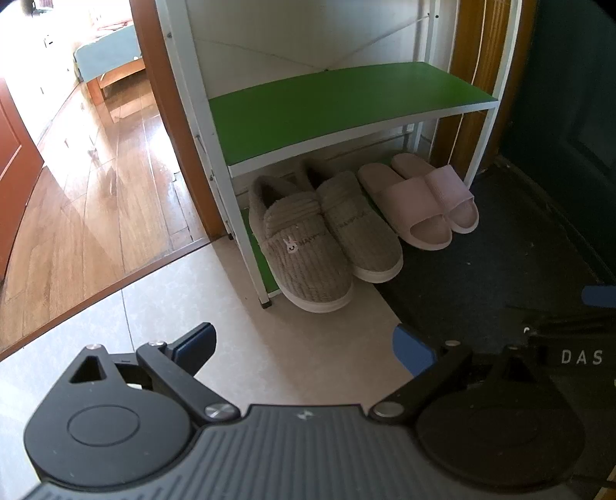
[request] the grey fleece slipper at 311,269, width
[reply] 10.2 centimeters
